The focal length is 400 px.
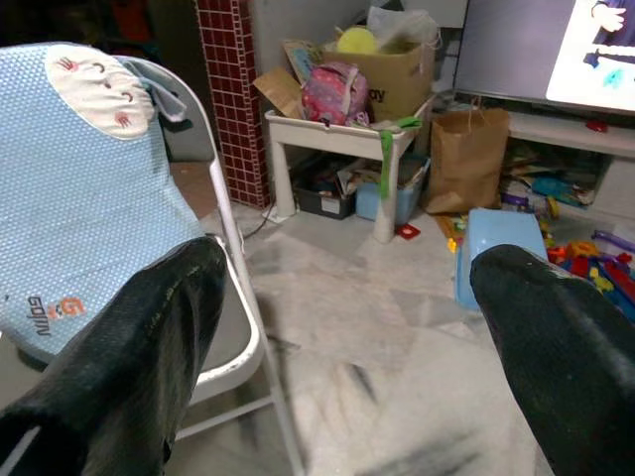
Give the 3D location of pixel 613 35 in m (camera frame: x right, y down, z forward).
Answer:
(0.972, -0.642, 1.308)

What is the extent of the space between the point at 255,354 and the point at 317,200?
0.971 m

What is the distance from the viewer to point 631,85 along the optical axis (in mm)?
1347

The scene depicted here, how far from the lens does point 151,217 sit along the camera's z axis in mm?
619

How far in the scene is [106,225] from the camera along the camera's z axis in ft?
1.993

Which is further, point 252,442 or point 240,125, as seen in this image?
point 240,125

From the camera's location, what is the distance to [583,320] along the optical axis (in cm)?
6.3

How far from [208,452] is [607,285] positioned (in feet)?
3.779

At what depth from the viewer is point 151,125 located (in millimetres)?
644

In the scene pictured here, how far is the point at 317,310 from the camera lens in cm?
116.6

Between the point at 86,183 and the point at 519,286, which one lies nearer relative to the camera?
the point at 519,286

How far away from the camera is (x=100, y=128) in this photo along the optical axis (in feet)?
1.989

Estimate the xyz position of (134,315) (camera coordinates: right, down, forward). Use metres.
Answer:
(-0.028, 0.013, 0.063)

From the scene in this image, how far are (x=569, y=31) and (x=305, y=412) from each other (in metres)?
1.477

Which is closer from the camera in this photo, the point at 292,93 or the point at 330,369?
the point at 330,369

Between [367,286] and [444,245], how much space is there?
0.338 metres

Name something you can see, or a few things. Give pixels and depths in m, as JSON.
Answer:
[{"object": "blue box", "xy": [505, 225], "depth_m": 1.175}]

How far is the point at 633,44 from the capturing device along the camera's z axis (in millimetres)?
1294
